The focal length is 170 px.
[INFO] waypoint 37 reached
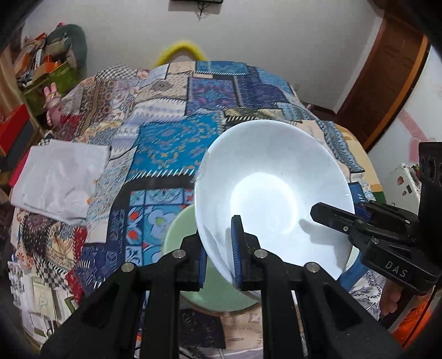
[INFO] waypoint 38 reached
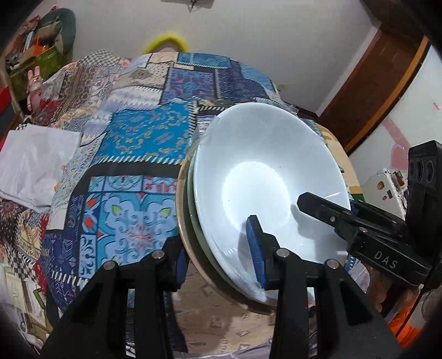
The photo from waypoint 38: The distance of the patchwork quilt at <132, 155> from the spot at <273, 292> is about 11.0 in.
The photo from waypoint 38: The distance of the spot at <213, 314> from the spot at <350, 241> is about 7.0 in.
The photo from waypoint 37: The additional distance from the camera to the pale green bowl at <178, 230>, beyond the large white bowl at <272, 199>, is 1.6 in.
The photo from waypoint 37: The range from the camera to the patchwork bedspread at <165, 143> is 13.3 in.
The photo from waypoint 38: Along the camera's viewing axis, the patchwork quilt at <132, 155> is 10.4 in out.
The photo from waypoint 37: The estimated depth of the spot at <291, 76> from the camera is 59.5 in.
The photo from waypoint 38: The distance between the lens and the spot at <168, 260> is 2.9 in.
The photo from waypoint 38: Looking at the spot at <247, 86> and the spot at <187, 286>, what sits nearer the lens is the spot at <187, 286>.
